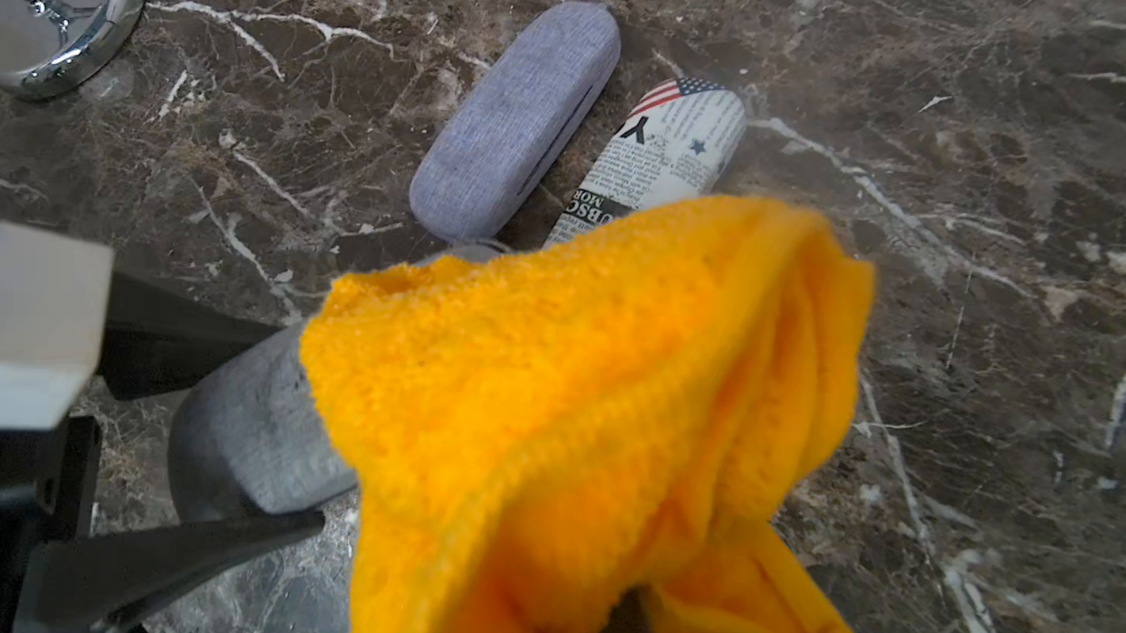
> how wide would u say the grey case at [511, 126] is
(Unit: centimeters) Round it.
6 centimeters
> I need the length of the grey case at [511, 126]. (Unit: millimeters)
157 millimeters
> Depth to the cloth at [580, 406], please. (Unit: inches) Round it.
3 inches
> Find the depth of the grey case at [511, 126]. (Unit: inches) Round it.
12 inches
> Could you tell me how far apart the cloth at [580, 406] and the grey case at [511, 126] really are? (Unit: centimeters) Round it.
24 centimeters
